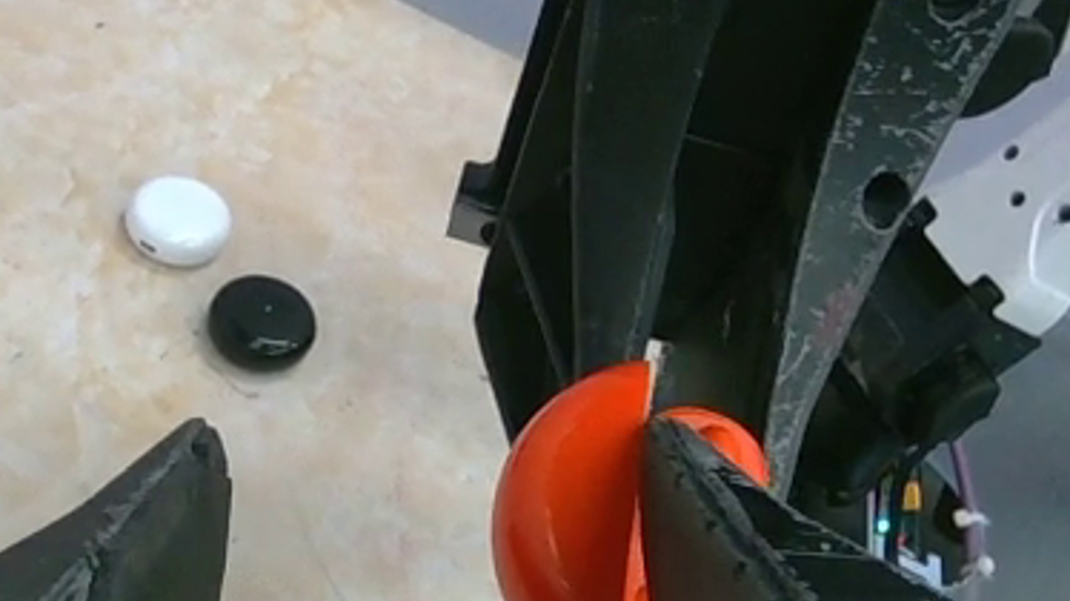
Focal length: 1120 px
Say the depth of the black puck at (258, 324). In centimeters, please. 49.6cm
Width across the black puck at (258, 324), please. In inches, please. 1.8in
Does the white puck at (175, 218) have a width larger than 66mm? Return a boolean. false
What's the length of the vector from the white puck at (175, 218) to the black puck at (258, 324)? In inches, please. 2.7in
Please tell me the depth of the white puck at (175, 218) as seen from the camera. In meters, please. 0.520m
